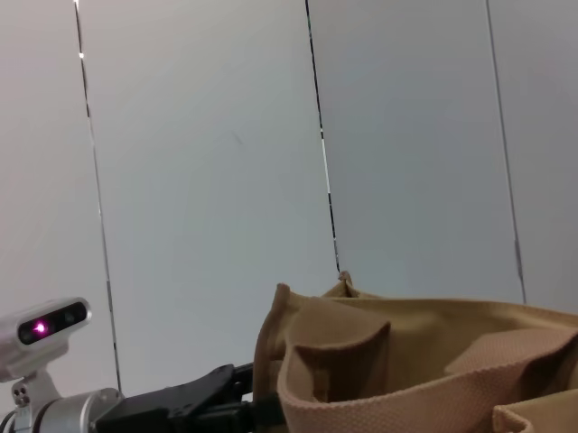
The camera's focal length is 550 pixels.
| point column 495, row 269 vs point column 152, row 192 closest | point column 495, row 269 |
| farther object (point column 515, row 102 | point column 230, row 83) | point column 230, row 83 |
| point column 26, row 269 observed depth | 0.791 m |
